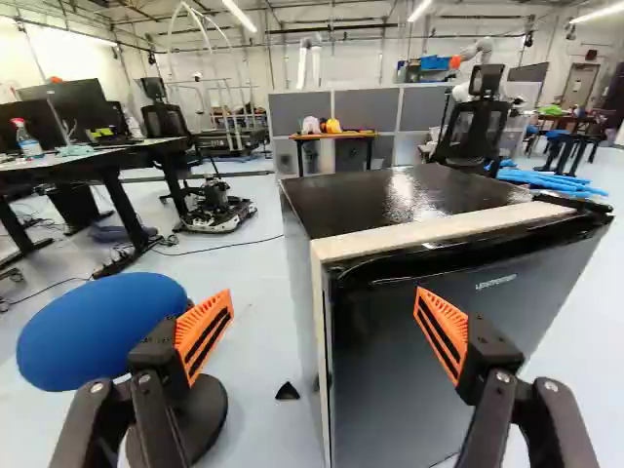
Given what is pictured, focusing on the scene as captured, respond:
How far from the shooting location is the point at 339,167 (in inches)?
125.98

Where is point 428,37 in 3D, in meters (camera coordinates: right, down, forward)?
(2.606, -5.000, 5.560)

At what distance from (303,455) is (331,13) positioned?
721.6 cm

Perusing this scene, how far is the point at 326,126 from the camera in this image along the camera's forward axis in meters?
2.64

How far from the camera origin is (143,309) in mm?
479

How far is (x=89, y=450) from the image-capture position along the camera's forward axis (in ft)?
0.26

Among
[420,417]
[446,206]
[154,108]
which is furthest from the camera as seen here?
[154,108]

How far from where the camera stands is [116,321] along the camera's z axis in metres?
0.45

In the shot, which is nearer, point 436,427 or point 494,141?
point 436,427

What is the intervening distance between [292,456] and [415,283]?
2.614 feet

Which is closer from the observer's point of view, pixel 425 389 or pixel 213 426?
pixel 425 389

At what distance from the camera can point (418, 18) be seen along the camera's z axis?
5.32 m

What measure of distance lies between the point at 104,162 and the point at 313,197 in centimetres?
138.4

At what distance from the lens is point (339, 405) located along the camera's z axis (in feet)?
1.17

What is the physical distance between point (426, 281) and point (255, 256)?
1.60 meters

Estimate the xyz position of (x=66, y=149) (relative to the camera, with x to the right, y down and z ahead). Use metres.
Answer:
(-1.342, -0.493, 1.189)

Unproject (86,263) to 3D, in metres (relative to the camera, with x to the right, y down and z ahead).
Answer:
(-1.810, 0.159, 1.763)

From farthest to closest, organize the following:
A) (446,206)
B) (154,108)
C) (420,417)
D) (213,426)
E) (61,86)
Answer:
(154,108)
(61,86)
(213,426)
(420,417)
(446,206)

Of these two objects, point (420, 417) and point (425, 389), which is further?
point (420, 417)

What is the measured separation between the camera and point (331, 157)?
3.14 metres

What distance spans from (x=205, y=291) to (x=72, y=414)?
4.887 feet

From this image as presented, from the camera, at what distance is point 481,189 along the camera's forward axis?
45.7cm

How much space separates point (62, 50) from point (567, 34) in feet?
34.02
